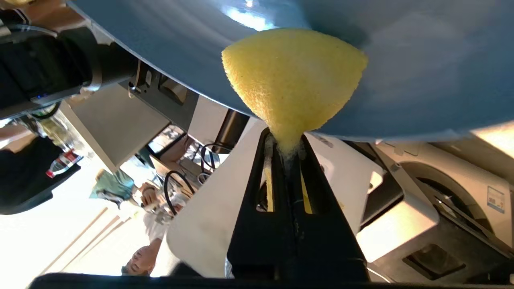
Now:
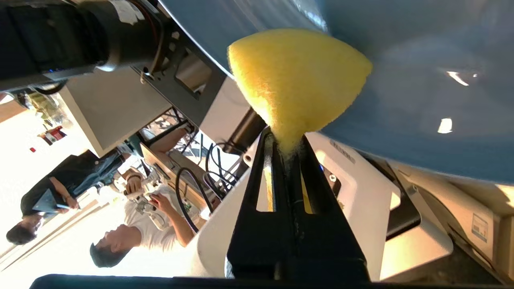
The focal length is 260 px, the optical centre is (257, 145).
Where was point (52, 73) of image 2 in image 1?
[40, 99]
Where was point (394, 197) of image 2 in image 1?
[375, 176]
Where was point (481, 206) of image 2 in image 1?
[495, 177]
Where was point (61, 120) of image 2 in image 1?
[72, 142]
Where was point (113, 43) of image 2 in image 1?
[94, 65]
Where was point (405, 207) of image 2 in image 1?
[390, 185]
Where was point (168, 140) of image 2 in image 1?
[177, 149]
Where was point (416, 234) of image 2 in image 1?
[402, 208]
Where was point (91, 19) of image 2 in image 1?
[69, 44]
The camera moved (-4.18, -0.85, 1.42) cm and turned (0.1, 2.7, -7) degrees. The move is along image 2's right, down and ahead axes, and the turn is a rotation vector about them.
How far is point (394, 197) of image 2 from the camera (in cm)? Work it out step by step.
Match in image 1: (375, 176)
Lens distortion: small
Without the rotation = (375, 176) rotated by (-0.1, -2.7, 7) degrees = (356, 189)
Parallax in x = 356 - 394 = -38 px
Pixels from centre = 356 - 257 = 99 px
Depth = (focal length * move right - pixels from centre * move ahead) / parallax = (260 * (-4.18) - 99 * 1.42) / (-38) = (-1086.8 - 140.58) / (-38) = -1227.38 / (-38) = 32.3 cm
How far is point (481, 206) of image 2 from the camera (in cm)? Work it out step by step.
Match in image 1: (495, 177)
Lens distortion: small
Without the rotation = (495, 177) rotated by (-0.1, -2.7, 7) degrees = (468, 203)
Parallax in x = 468 - 481 = -13 px
Pixels from centre = 468 - 257 = 211 px
Depth = (focal length * move right - pixels from centre * move ahead) / parallax = (260 * (-4.18) - 211 * 1.42) / (-13) = (-1086.8 - 299.62) / (-13) = -1386.42 / (-13) = 106.6 cm
